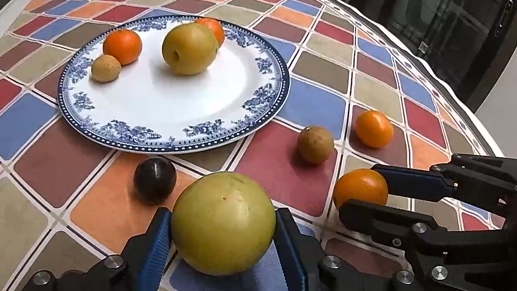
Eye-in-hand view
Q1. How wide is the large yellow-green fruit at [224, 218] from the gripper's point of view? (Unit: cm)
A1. 4.5 cm wide.

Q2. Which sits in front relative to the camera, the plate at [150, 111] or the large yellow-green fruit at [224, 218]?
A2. The large yellow-green fruit is nearer the lens.

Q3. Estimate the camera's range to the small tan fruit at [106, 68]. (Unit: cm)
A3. Looks like 20.1 cm.

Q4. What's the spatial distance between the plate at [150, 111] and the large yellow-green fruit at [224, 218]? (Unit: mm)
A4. That's roughly 126 mm.

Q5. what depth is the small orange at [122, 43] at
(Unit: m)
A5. The depth is 0.214 m.

